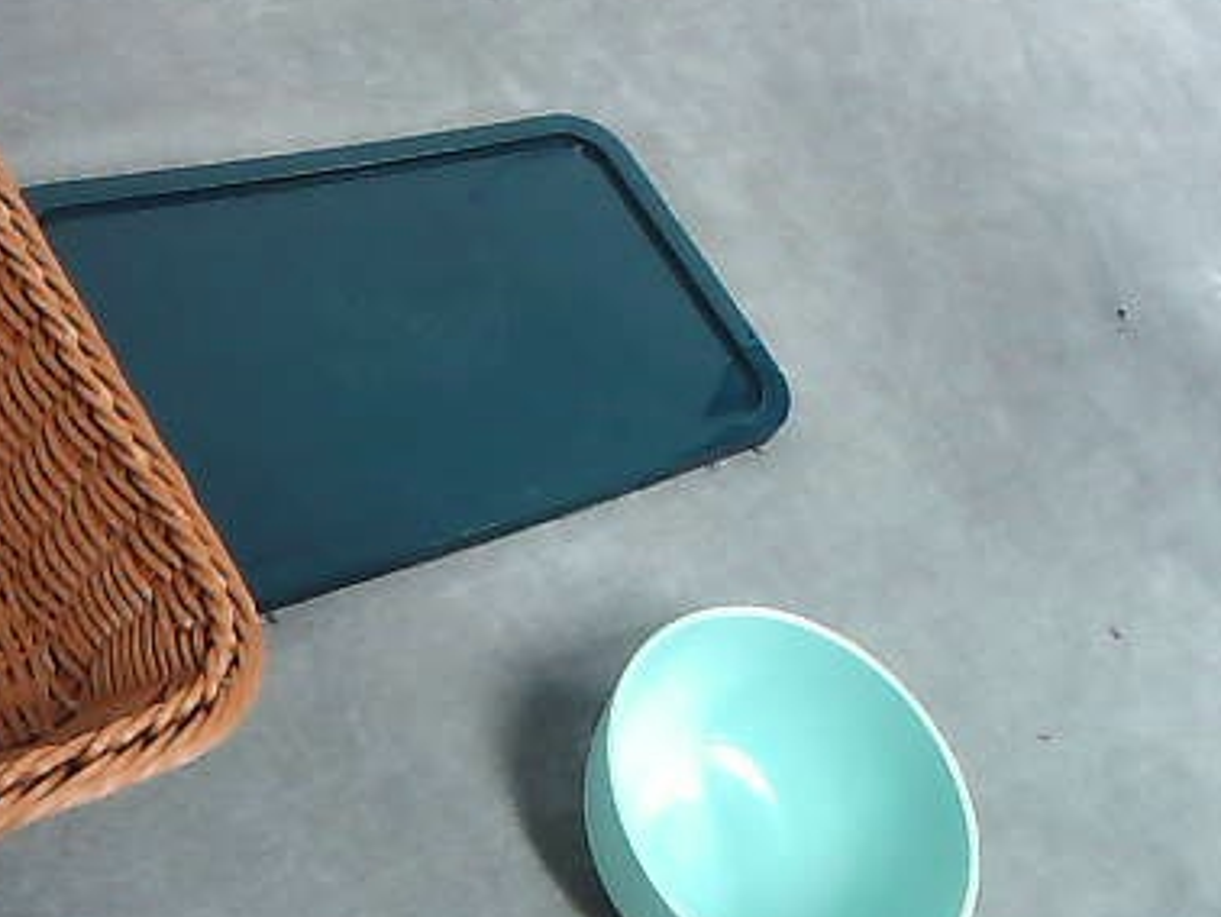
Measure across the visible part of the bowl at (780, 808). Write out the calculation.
Actual span ≈ 11.9 cm
Edges: (583, 805), (973, 805)
Apparent span = 973 - 583 = 390 px
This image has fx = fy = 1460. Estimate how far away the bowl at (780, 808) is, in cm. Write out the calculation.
Depth = focal length × actual span / apparent span = 1460 × 11.9 / 390 = 44.5 cm
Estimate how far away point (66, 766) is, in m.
0.33
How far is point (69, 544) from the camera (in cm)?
38.8
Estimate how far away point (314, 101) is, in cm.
55.8
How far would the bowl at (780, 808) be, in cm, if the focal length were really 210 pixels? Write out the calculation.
Depth = focal length × actual span / apparent span = 210 × 11.9 / 390 = 6.4 cm
